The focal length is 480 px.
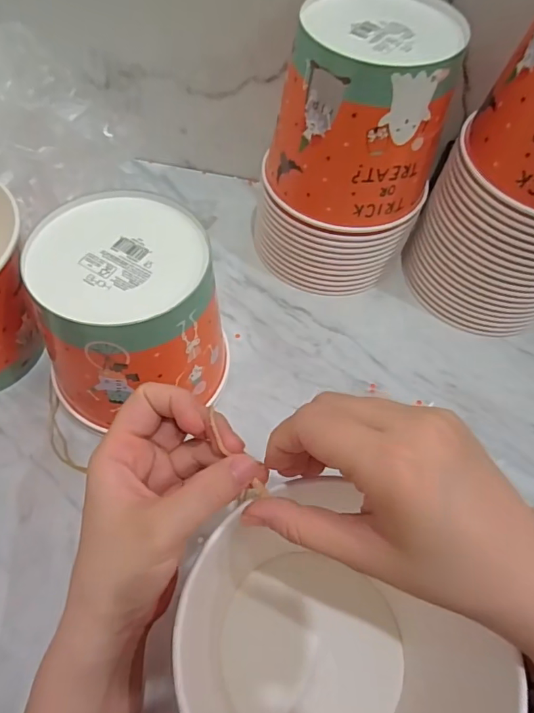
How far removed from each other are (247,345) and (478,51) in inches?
13.56

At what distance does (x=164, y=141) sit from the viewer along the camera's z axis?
1.958 ft

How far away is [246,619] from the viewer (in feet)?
1.104

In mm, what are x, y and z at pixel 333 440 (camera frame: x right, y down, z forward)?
(28, 36, 203)

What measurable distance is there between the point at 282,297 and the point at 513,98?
0.824 feet

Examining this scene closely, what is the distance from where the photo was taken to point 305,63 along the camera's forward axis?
381 millimetres

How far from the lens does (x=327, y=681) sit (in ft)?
1.051

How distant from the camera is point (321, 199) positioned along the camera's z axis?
0.440 m

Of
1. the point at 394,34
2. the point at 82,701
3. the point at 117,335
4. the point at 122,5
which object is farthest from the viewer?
the point at 122,5

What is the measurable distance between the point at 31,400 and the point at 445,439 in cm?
36.3

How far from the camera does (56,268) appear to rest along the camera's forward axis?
0.329 meters

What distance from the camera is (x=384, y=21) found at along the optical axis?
0.410 meters

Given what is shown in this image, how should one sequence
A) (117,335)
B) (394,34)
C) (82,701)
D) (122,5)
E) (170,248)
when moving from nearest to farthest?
(82,701), (117,335), (170,248), (394,34), (122,5)

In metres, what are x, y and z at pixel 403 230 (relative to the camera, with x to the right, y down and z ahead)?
(0.131, -0.121, 0.483)

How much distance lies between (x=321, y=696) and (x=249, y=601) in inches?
3.01

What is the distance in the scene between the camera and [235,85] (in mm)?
520

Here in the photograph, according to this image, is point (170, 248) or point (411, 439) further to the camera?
point (170, 248)

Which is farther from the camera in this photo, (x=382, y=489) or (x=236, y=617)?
(x=236, y=617)

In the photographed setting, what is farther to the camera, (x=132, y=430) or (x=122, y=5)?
(x=122, y=5)

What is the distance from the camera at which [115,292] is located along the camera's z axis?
32.8cm

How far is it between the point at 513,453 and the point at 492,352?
109mm

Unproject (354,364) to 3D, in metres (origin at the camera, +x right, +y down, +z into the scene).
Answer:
(0.085, 0.009, 0.479)

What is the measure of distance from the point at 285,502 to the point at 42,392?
29.4 cm
